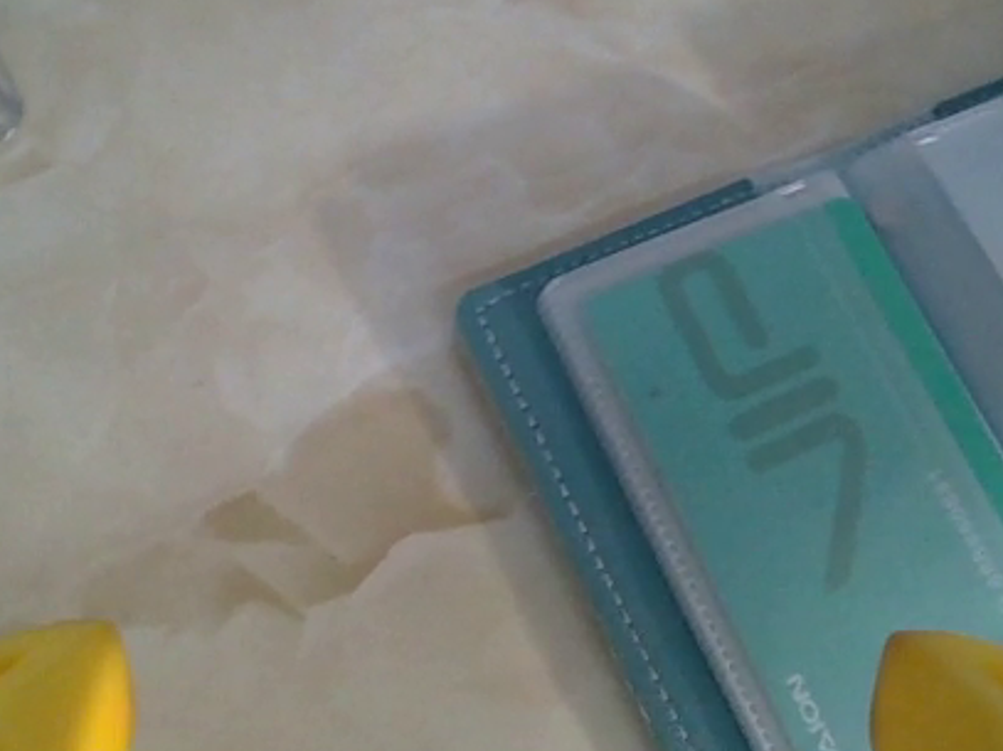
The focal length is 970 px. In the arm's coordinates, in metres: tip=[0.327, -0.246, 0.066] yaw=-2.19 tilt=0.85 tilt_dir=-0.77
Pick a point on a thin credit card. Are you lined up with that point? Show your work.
Thin credit card: pixel (831, 501)
Going straight down, the gripper lands at: (441, 686)
Error right in the image: about 0.058 m
Error up in the image: about 0.027 m
Image right, in the arm's axes = (cos(yaw), sin(yaw)) = (cos(-2.19), sin(-2.19)) = (-0.580, -0.814)
Image up, in the arm's axes = (-sin(yaw), cos(yaw)) = (0.814, -0.580)
Move = error right * image right + error up * image up = 0.058 * (-0.580, -0.814) + 0.027 * (0.814, -0.580) = (-0.012, -0.063) m
Goal = tip + move = (0.327, -0.246) + (-0.012, -0.063) = (0.315, -0.309) m
Length of the move = sqrt((-0.012)^2 + (-0.063)^2) = 0.064 m
Lined up (within 0.02 m)? 0.064 >= 0.02, so no
